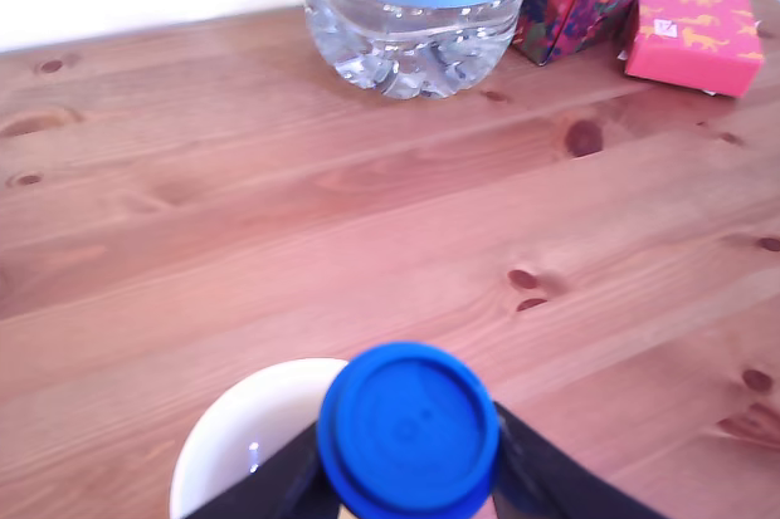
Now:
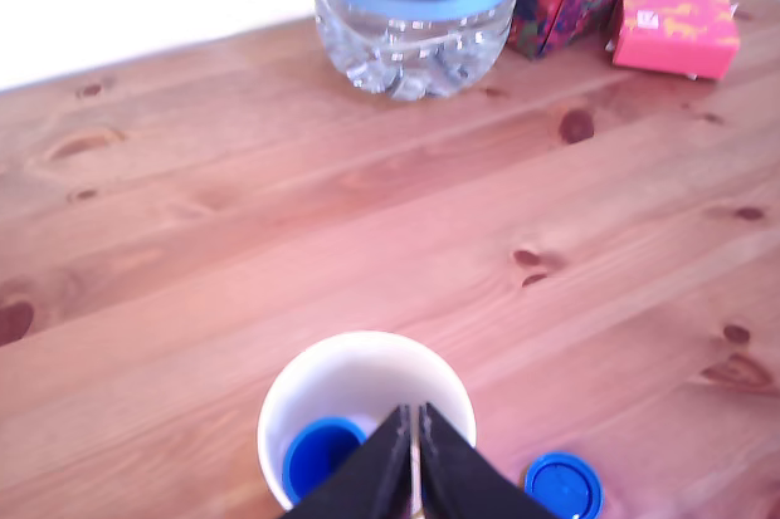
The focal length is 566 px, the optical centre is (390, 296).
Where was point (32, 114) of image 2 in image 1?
out of view
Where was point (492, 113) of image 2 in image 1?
[492, 119]
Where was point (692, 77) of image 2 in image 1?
[710, 93]
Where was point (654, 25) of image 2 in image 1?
[672, 35]
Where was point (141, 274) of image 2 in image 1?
[79, 273]
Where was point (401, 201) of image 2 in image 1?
[386, 208]
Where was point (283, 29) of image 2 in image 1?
[271, 16]
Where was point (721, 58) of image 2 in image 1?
[742, 75]
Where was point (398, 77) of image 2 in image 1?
[391, 73]
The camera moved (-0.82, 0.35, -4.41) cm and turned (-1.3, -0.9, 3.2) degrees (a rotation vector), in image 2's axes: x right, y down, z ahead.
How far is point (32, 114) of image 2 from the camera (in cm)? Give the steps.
Match in image 1: out of view, so can't triangulate
Depth: about 42.5 cm
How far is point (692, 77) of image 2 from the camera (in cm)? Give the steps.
Match in image 1: (710, 93)
Lens distortion: small
Corrected for the turn = (710, 93) rotated by (1.3, 0.9, -3.2) degrees = (712, 58)
Shift in x = 712 - 692 = 20 px
Pixels from centre = 712 - 390 = 322 px
Depth = (focal length * move right - pixels from centre * move ahead) / shift = (566 * (-0.82) - 322 * (-4.41)) / 20 = (-464.12 - (-1420.02)) / 20 = 955.9 / 20 = 47.8 cm
